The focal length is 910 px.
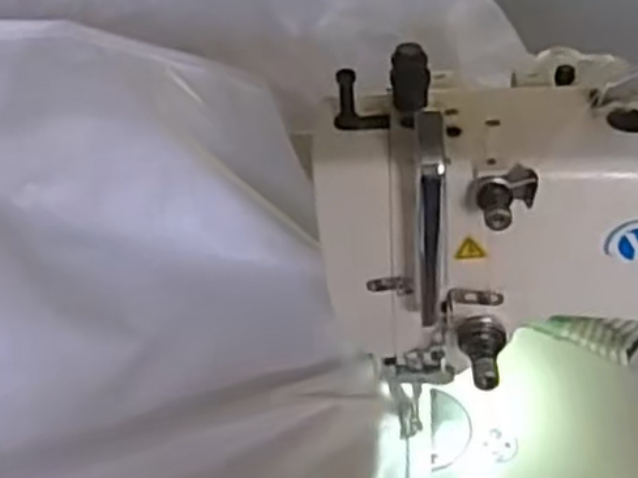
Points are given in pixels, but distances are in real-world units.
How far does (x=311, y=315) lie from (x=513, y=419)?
0.15m

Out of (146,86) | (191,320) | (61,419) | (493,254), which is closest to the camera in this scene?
(493,254)

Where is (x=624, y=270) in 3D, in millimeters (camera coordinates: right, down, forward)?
(146, 15, 432)

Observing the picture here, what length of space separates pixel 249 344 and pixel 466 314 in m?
0.18

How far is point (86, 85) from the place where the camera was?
681 mm

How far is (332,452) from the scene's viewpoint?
1.827ft

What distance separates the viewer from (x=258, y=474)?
21.22 inches

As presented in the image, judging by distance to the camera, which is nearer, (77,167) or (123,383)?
(123,383)

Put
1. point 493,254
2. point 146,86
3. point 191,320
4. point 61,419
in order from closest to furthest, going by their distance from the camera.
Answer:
1. point 493,254
2. point 61,419
3. point 191,320
4. point 146,86

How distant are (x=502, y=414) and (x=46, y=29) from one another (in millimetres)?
430

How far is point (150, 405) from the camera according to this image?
1.845 ft

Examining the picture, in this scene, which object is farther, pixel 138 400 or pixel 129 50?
pixel 129 50

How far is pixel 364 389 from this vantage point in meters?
0.59

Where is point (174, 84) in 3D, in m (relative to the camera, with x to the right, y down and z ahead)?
(-0.110, -0.118, 0.698)

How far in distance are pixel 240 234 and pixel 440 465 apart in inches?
8.16

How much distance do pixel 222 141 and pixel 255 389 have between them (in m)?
0.20

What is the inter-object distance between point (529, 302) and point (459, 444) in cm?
15.6

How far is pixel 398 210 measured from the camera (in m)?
0.42

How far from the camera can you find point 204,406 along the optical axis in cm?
56.6

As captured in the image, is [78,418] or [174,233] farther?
[174,233]

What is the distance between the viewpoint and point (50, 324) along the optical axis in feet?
1.92

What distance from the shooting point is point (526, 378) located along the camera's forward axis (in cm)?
60.1

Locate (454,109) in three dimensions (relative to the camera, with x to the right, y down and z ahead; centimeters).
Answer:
(6.7, -6.4, 44.4)
